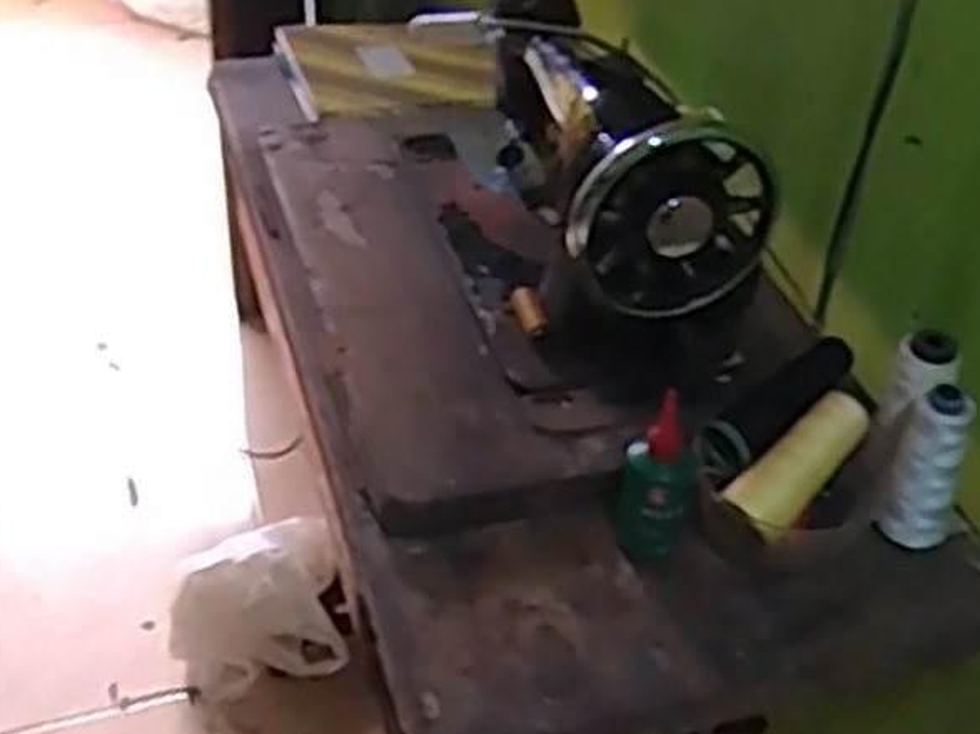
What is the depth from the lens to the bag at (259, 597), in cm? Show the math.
Edges: (169, 621), (337, 576)
Physical size across the line of sight ≈ 20.3 cm
Apparent size = √((337 - 169)² + (621 - 576)²) = 174 px
Focal length ≈ 1320 px
Depth = focal length · physical size / apparent size = 1320 · 20.3 / 174 = 154.0 cm
